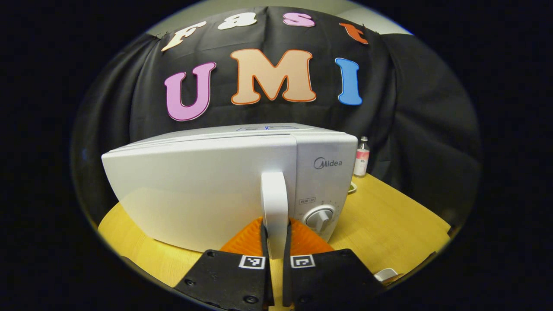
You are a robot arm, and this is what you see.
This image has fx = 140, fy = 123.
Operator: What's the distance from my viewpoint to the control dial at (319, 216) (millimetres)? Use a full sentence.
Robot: The control dial at (319, 216) sits 131 millimetres from the camera.
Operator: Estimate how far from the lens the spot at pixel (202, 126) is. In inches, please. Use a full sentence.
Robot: The camera is separated from the spot at pixel (202, 126) by 20.1 inches.
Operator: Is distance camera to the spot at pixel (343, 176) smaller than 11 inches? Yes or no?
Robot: yes
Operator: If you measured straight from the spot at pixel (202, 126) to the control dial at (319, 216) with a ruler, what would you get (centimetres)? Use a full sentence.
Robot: The spot at pixel (202, 126) and the control dial at (319, 216) are 56.9 centimetres apart.
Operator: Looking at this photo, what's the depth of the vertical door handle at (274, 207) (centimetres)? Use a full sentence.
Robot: Relative to the camera, the vertical door handle at (274, 207) sits at a depth of 10.0 centimetres.
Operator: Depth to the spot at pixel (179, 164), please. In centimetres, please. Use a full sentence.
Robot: Relative to the camera, the spot at pixel (179, 164) sits at a depth of 10.6 centimetres.
